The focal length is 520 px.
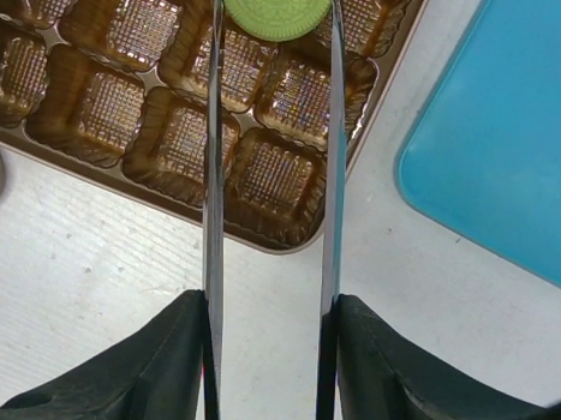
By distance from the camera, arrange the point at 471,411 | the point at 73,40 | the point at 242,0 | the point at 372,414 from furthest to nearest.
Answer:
the point at 73,40
the point at 242,0
the point at 372,414
the point at 471,411

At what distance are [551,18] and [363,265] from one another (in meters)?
0.156

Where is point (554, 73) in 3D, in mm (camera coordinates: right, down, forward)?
(140, -69, 268)

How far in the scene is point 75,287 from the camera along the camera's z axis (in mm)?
279

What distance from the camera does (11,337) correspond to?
28.2 cm

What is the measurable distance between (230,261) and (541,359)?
186 mm

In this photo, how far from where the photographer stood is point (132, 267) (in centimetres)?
27.8

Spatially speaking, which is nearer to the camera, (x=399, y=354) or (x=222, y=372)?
(x=399, y=354)

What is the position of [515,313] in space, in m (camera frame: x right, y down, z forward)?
(0.132, 0.058, 0.288)

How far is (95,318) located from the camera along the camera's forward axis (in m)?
0.282

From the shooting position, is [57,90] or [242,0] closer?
[242,0]

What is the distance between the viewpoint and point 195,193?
0.244 meters

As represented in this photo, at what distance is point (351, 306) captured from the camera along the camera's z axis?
12.6 cm

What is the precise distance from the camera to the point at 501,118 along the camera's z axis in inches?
10.68

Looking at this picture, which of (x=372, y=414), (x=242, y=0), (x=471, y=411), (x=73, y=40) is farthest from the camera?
(x=73, y=40)

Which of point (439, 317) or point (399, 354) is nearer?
point (399, 354)

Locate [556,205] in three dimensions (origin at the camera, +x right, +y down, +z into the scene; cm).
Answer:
(14.8, -0.2, 27.9)

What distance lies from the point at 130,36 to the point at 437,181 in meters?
0.170

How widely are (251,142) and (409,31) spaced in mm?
92

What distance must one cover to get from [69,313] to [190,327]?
0.193 metres

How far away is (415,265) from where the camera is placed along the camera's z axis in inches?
11.12

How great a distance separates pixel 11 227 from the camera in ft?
0.895

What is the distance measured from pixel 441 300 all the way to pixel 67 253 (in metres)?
0.204
